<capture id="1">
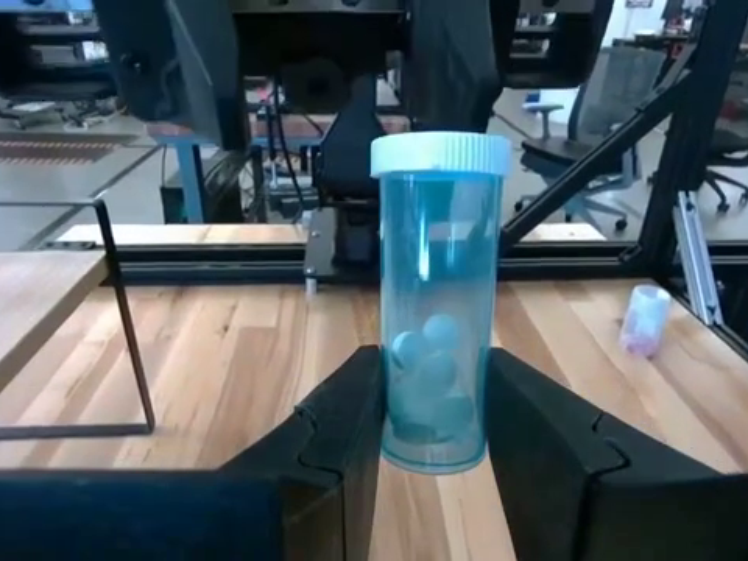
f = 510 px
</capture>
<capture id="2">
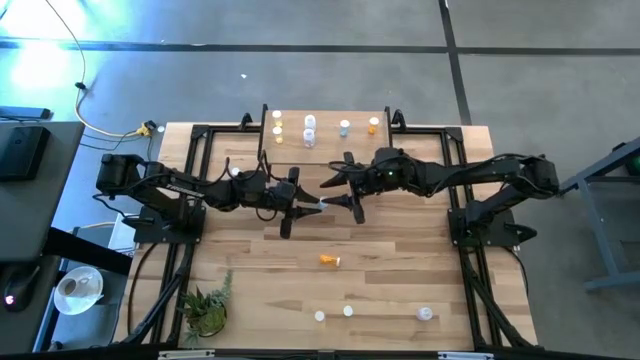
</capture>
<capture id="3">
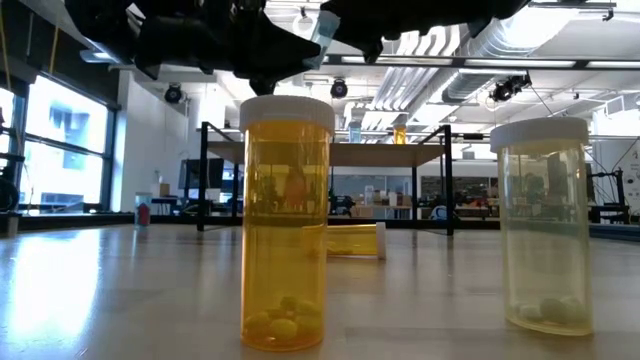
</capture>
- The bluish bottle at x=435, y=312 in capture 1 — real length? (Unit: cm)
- 6.3 centimeters
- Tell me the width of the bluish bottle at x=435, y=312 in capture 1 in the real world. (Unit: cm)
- 2.2 centimeters
